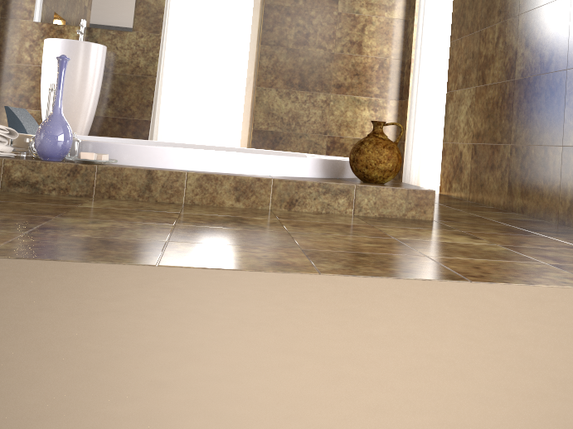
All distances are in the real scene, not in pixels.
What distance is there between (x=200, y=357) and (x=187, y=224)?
1.31 m

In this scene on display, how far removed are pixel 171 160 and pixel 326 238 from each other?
3.40 ft

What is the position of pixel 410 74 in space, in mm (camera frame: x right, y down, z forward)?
(1044, -1173, 5888)

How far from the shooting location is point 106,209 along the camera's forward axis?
2.42m

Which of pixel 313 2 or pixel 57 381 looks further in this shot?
pixel 313 2

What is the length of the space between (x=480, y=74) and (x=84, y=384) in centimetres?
387

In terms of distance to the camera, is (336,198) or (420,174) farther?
(420,174)

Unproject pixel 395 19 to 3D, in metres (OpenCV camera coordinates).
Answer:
(0.95, -1.69, 6.03)

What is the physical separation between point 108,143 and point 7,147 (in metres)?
0.37

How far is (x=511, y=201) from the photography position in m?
3.77

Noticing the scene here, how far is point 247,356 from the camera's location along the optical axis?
943 mm

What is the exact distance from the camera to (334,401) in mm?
806

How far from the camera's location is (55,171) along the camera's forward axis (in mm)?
2770

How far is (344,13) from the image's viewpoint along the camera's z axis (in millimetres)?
5976

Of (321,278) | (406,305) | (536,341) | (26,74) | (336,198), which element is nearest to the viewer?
(536,341)

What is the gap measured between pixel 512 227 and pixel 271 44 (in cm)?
354

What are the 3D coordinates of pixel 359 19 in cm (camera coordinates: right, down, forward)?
(62, -168, 600)

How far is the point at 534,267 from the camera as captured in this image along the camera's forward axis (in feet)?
6.06

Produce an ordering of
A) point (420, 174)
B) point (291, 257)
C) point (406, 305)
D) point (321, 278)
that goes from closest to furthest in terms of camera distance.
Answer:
point (406, 305) < point (321, 278) < point (291, 257) < point (420, 174)

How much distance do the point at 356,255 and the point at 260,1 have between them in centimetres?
462

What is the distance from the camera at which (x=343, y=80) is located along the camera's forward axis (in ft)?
19.8

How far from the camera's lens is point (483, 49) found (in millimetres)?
4230

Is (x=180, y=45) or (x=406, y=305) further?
(x=180, y=45)
